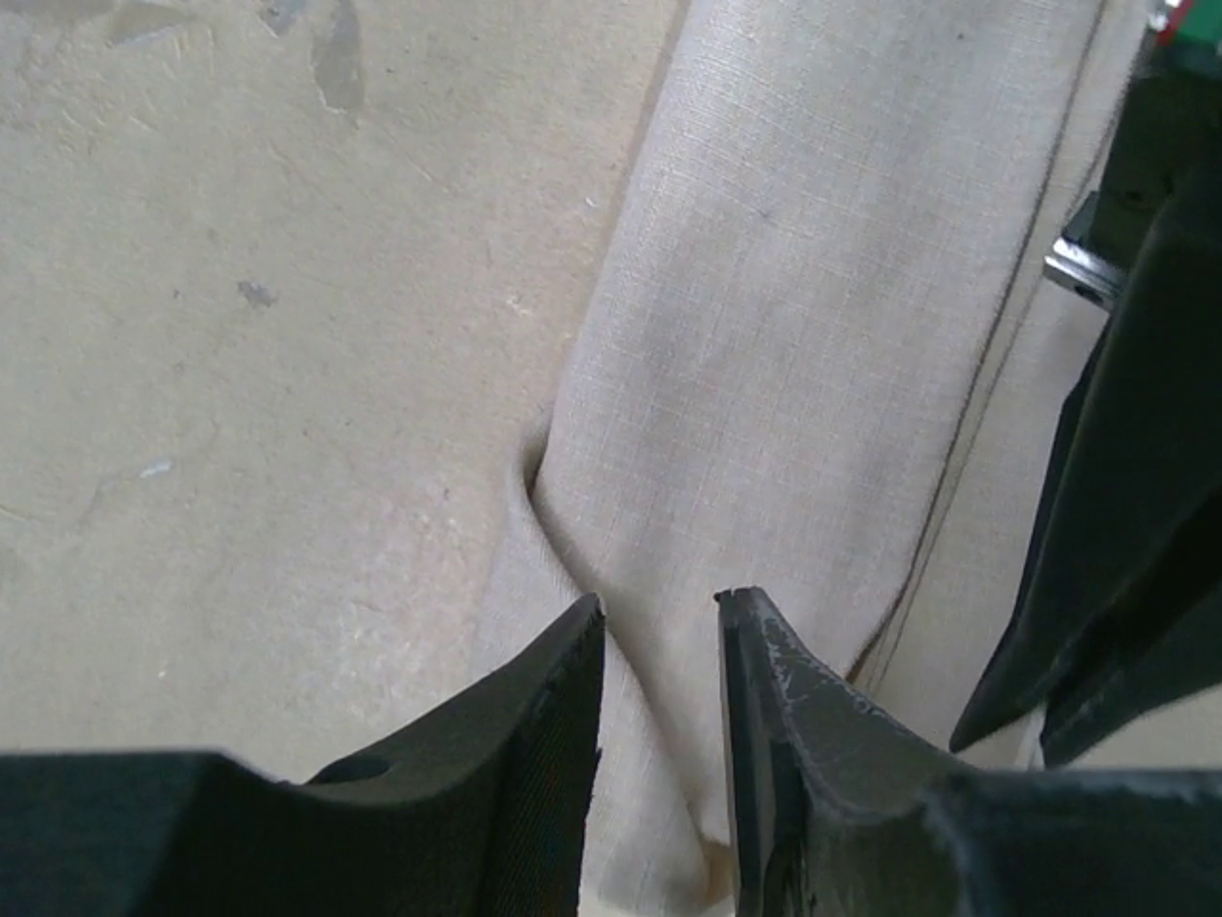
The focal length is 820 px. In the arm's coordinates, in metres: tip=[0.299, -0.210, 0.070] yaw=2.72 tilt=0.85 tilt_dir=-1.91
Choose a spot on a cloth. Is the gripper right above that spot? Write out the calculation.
Cloth: at (791, 440)
Where the gripper would land: (705, 569)
Gap right in the image ~ 0.022 m
Gap up in the image ~ 0.032 m
Image right, in the arm's axes = (cos(yaw), sin(yaw)) = (cos(2.72), sin(2.72)) = (-0.912, 0.409)
Image up, in the arm's axes = (-sin(yaw), cos(yaw)) = (-0.409, -0.912)
Move = gap right * image right + gap up * image up = 0.022 * (-0.912, 0.409) + 0.032 * (-0.409, -0.912) = (-0.033, -0.020) m
Target = tip + move = (0.299, -0.210) + (-0.033, -0.020) = (0.266, -0.230) m
Distance to move = sqrt((-0.033)**2 + (-0.020)**2) = 0.039 m
Lined up (within 0.02 m)? 0.039 >= 0.02, so no
